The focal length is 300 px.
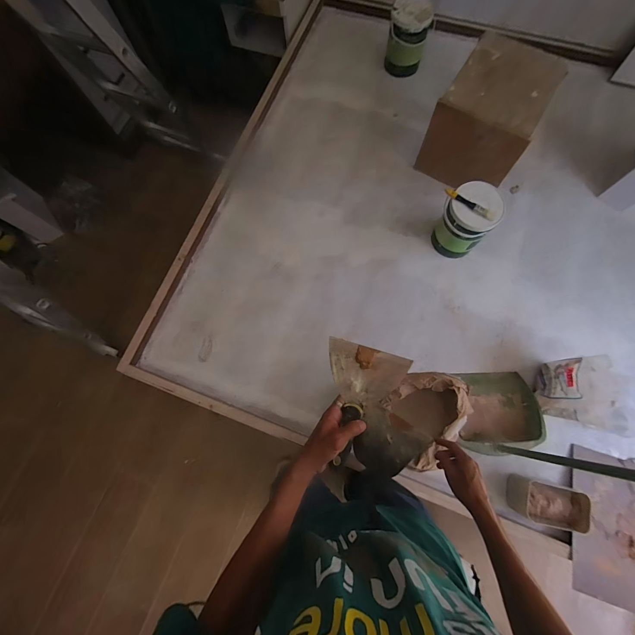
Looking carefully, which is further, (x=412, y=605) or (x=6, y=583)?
(x=6, y=583)

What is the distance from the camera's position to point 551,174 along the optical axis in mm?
1207

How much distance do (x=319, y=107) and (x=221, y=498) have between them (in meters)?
1.857

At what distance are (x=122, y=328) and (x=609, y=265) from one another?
2.116m

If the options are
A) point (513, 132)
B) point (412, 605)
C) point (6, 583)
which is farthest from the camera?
point (6, 583)

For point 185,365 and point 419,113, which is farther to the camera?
point 419,113

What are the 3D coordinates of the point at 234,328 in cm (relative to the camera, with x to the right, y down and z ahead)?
(-30.4, 4.0, 111.0)

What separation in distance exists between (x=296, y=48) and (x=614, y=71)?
1.448 meters

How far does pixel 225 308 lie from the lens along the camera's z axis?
1.118 m

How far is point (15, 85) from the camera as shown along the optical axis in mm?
1325

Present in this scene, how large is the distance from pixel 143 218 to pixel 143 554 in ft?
4.957

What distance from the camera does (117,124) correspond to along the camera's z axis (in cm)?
165.9

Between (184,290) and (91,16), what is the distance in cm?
90.1

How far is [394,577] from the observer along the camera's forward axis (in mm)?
323

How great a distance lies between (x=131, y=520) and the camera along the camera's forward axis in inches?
50.99

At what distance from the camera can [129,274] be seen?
151.6 centimetres

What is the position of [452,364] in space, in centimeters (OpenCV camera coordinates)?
(47.4, 16.5, 107.2)

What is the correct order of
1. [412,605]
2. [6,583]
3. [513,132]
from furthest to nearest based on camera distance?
1. [6,583]
2. [513,132]
3. [412,605]

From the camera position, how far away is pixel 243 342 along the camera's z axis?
1.098m

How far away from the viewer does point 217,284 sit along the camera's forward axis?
1141 millimetres

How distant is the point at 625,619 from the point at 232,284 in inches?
80.85

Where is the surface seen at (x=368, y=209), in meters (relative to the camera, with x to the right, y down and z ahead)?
(0.211, -0.447, 1.261)
